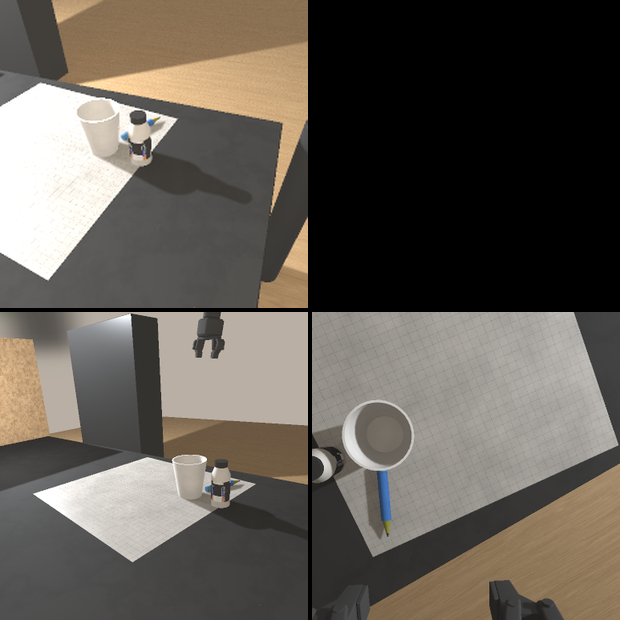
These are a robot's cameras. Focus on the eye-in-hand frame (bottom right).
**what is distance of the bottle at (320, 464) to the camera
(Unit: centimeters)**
35.8 cm

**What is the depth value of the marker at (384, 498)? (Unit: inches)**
18.4 in

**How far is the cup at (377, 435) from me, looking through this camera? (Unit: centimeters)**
46.5 cm

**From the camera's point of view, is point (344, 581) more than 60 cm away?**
no

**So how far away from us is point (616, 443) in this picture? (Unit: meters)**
0.539 m

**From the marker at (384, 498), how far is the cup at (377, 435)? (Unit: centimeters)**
9.8 cm

